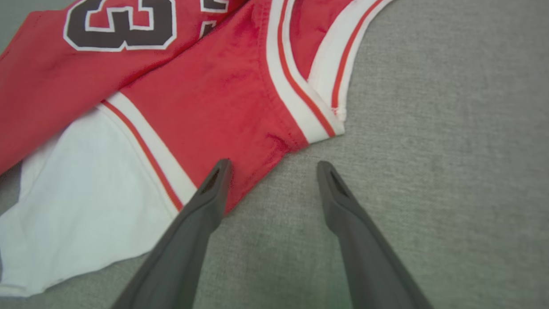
Question: Work out how far the spot at pixel [402, 95] is from the camera's viewpoint.
Answer: It's 116 mm away.

Question: What's the distance from my viewpoint to the spot at pixel [160, 130]?
Answer: Depth: 126 mm.

Question: Is the spot at pixel [229, 93] further away from the camera than the spot at pixel [217, 172]? (Y/N)
Answer: Y

Question: how far away is the spot at pixel [402, 95] from the spot at pixel [229, 93]
Answer: 97 mm

Question: dist the spot at pixel [160, 130] to the spot at pixel [388, 51]?
Answer: They're about 143 mm apart.

